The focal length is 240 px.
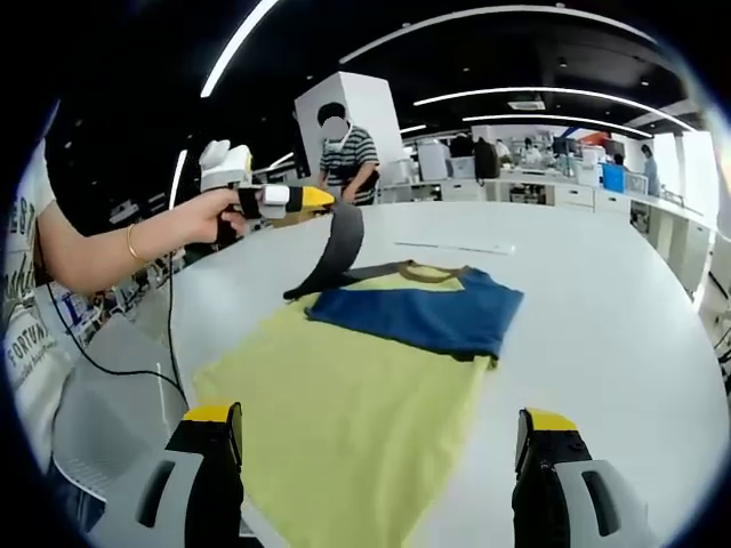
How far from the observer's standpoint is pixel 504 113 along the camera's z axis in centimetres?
376.1

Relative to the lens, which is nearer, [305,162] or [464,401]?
[464,401]

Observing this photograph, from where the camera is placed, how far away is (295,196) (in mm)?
269

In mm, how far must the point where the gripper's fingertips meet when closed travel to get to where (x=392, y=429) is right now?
75

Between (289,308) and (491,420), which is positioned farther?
(289,308)

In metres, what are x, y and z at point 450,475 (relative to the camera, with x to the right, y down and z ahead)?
(0.053, 0.128, 0.131)

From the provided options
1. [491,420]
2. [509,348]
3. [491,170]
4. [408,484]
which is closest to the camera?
[408,484]

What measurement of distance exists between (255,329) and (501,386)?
0.382 metres

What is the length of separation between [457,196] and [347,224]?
2.286 metres

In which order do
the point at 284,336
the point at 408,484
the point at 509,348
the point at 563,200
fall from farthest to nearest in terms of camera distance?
1. the point at 563,200
2. the point at 284,336
3. the point at 509,348
4. the point at 408,484

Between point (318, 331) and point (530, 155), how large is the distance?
5.818 metres

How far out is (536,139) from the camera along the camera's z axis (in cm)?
360.1

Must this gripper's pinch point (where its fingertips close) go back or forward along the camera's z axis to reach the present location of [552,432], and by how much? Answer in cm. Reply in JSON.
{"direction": "back", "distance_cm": 6.4}

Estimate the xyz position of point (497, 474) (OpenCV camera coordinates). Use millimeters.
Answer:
(86, 125, 119)

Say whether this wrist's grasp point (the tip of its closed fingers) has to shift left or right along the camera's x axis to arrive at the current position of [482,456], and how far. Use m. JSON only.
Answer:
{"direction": "right", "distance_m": 0.068}

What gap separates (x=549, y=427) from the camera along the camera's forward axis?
68mm

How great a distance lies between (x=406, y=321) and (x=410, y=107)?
5.807 m

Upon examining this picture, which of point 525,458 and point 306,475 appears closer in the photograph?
point 525,458

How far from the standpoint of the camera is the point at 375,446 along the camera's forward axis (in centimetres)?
16.7

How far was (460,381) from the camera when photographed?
21.4cm

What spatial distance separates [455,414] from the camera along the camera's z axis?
177 mm

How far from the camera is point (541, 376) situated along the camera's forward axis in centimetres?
19.0

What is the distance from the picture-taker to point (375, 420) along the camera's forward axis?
190mm

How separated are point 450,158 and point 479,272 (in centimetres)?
232.4

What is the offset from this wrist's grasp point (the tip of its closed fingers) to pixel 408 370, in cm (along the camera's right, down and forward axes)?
(2.4, 2.4, 11.9)

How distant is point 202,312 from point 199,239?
388 mm

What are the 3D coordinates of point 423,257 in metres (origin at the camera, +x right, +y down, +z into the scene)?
(0.103, -0.082, 0.511)
